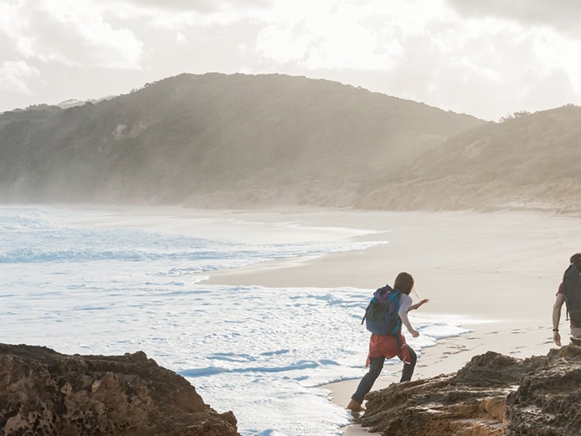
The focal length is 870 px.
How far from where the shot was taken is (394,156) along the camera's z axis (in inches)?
2778

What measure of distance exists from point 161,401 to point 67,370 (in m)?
0.68

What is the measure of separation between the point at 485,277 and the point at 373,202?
30312 millimetres

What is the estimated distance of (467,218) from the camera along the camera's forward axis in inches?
1291

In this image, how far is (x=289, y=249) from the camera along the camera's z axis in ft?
82.2

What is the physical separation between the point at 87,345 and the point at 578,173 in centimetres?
3155

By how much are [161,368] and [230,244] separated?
22.2 m

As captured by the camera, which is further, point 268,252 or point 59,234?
point 59,234

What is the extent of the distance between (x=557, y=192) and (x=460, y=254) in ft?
52.1

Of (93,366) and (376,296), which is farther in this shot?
(376,296)

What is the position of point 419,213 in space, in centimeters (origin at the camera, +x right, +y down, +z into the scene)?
(586, -19, 3911)

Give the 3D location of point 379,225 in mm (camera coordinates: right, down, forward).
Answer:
(3504, 301, 33955)

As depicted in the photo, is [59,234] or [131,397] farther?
[59,234]

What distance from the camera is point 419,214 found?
38574 millimetres

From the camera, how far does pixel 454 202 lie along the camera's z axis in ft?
129

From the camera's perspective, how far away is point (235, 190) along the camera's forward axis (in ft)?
221

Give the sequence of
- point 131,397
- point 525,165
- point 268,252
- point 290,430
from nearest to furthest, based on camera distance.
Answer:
point 131,397 < point 290,430 < point 268,252 < point 525,165

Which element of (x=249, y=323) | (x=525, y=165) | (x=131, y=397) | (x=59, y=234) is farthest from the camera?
(x=525, y=165)

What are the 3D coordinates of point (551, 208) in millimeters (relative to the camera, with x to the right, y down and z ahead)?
(9669, -344, 31860)

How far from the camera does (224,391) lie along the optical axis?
8.24 m

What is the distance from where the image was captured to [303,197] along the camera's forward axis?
184ft

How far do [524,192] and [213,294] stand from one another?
24.3 m

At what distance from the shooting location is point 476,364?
6043mm
